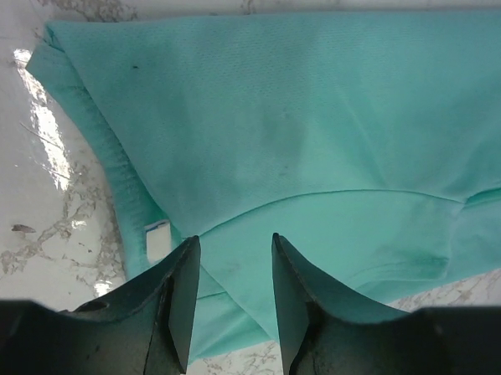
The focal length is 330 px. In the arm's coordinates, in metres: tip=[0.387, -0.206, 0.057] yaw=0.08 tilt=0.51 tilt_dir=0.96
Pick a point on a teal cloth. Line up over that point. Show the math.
Teal cloth: at (338, 131)
Where the gripper would land: (216, 213)
Error right in the image ≈ 0.067 m
Error up in the image ≈ 0.038 m
Image right, in the arm's axes = (cos(yaw), sin(yaw)) = (cos(0.08), sin(0.08)) = (0.997, 0.080)
Image up, in the arm's axes = (-sin(yaw), cos(yaw)) = (-0.080, 0.997)
Move = error right × image right + error up × image up = 0.067 × (0.997, 0.080) + 0.038 × (-0.080, 0.997) = (0.064, 0.043) m
Goal = tip + move = (0.387, -0.206) + (0.064, 0.043) = (0.451, -0.163) m
Length of the move = √(0.064² + 0.043²) = 0.077 m
Lined up before moving (within 0.02 m)? 0.077 ≥ 0.02, so no
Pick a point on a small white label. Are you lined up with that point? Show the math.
Small white label: at (157, 232)
Where the gripper would land: (216, 213)
Error right in the image ≈ -0.031 m
Error up in the image ≈ -0.005 m
Image right, in the arm's axes = (cos(yaw), sin(yaw)) = (cos(0.08), sin(0.08)) = (0.997, 0.080)
Image up, in the arm's axes = (-sin(yaw), cos(yaw)) = (-0.080, 0.997)
Move = error right × image right + error up × image up = -0.031 × (0.997, 0.080) + (-0.005) × (-0.080, 0.997) = (-0.031, -0.007) m
Goal = tip + move = (0.387, -0.206) + (-0.031, -0.007) = (0.356, -0.213) m
Length of the move = √((-0.031)² + (-0.007)²) = 0.032 m
Lined up (within 0.02 m)? 0.032 ≥ 0.02, so no
